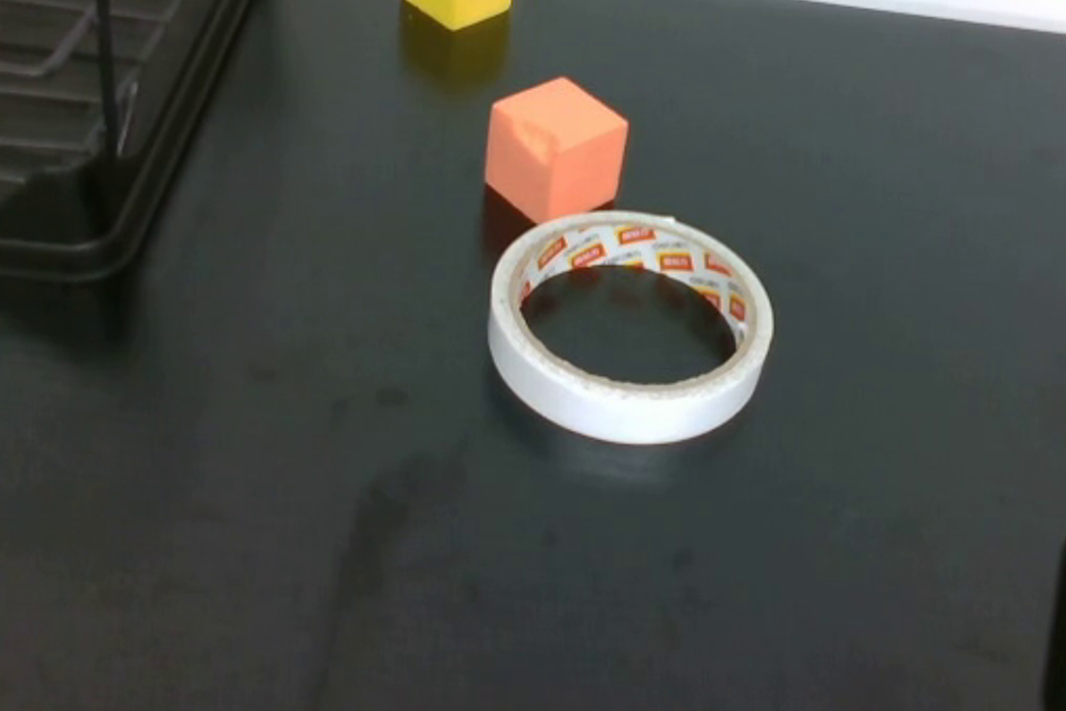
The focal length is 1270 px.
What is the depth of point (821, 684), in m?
0.337
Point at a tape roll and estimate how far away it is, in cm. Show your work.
Position in the image: (589, 404)
Opposite edges: (491, 312), (769, 343)
Apparent span = √((769 − 491)² + (343 − 312)²) = 280 px
True span ≈ 8.8 cm
Depth = focal length × true span ÷ apparent span = 1270 × 8.8 ÷ 280 = 39.9 cm
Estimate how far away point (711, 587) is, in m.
0.354
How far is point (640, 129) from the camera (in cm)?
52.0
